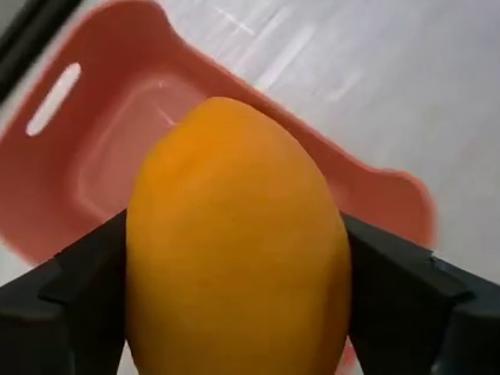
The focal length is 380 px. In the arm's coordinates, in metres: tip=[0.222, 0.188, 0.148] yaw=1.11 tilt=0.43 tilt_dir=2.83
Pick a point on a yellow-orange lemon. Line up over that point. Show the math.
Yellow-orange lemon: at (235, 247)
Where the gripper would land: (231, 232)
Error right in the picture ≈ 0.000 m
Error up in the picture ≈ 0.001 m
Picture right, in the arm's axes = (cos(yaw), sin(yaw)) = (cos(1.11), sin(1.11)) = (0.445, 0.896)
Picture up, in the arm's axes = (-sin(yaw), cos(yaw)) = (-0.896, 0.445)
Move = error right × picture right + error up × picture up = 0.000 × (0.445, 0.896) + 0.001 × (-0.896, 0.445) = (-0.001, 0.000) m
New position = tip + move = (0.222, 0.188) + (-0.001, 0.000) = (0.221, 0.188) m
Distance to move = √((-0.001)² + 0.000²) = 0.001 m
Lined up before the move (within 0.02 m)? 0.001 < 0.02, so yes
